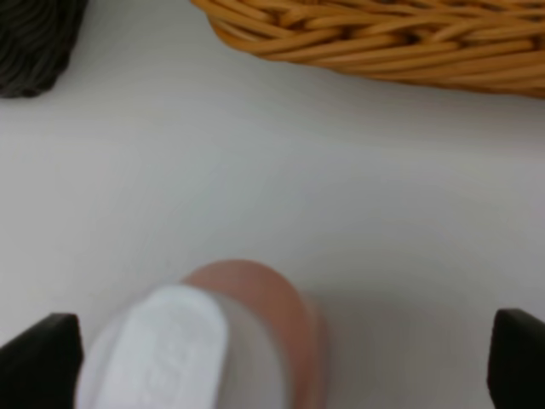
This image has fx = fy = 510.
<question>What planar nudge makes the fingers point straight at the shallower orange-tan basket seen at (473, 44)?
Options: 42 millimeters to the right; 63 millimeters down | 42 millimeters to the right; 63 millimeters up | 42 millimeters to the left; 63 millimeters down | 42 millimeters to the left; 63 millimeters up</question>
<answer>42 millimeters to the right; 63 millimeters up</answer>
<question>How far away along the pointing direction is the shallower orange-tan basket seen at (473, 44) from the gripper fingertips?
Options: 9 millimeters | 43 millimeters | 25 millimeters | 15 millimeters</question>
<answer>25 millimeters</answer>
